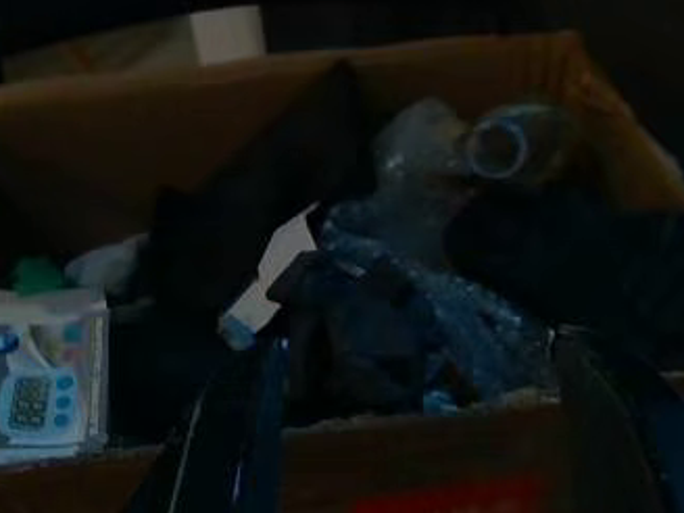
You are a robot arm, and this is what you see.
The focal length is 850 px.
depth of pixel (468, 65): 0.61 metres.
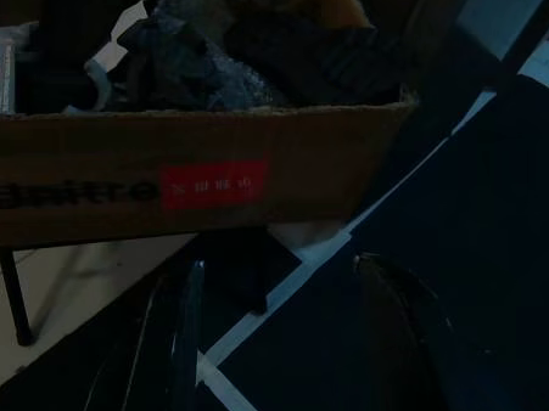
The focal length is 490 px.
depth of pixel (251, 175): 0.45 metres.
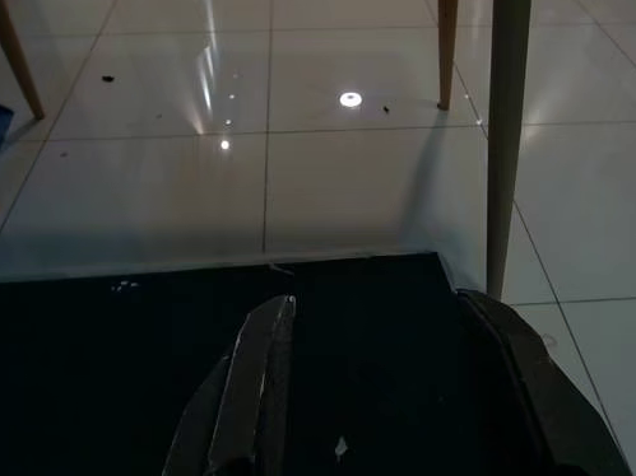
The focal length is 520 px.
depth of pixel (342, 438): 0.79 metres.
